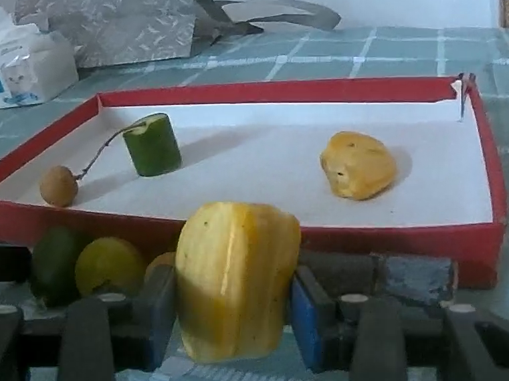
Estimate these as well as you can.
Q1. Rotate this picture by 180°. Which side is the large yellow fruit chunk at x=237, y=254 on relative to the cucumber stub at x=151, y=139, right or left?
A1. left

Q2. If a tool sweeps the cucumber stub at x=151, y=139 leftward in the camera image, does the cucumber stub at x=151, y=139 get closer to the large yellow fruit chunk at x=237, y=254?
A2. no

Q3. If y coordinates were measured upward from the bottom edge of the photo, which of the cucumber stub at x=151, y=139 or the large yellow fruit chunk at x=237, y=254 would have the smaller y?
A3. the large yellow fruit chunk

